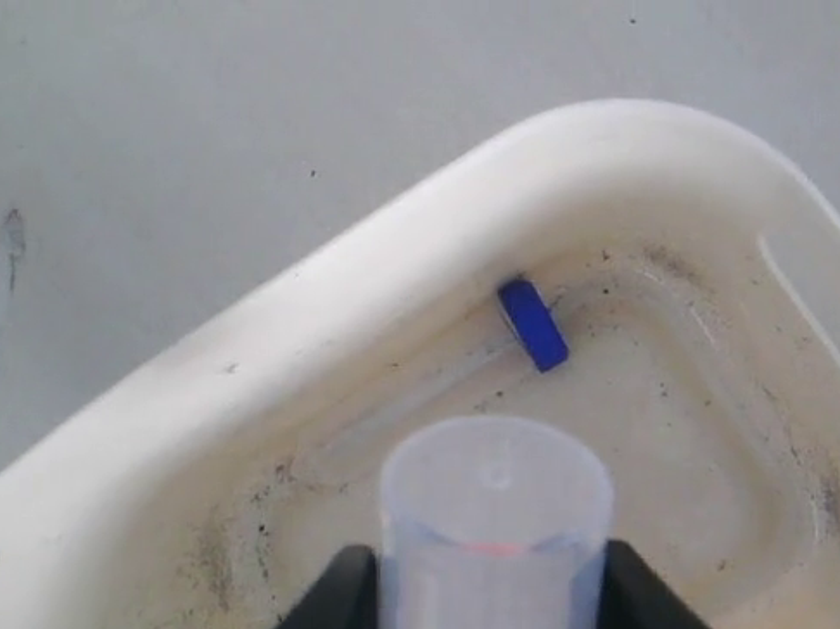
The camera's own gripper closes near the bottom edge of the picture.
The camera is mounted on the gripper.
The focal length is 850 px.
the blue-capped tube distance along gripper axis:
199 millimetres
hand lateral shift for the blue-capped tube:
right by 18 millimetres
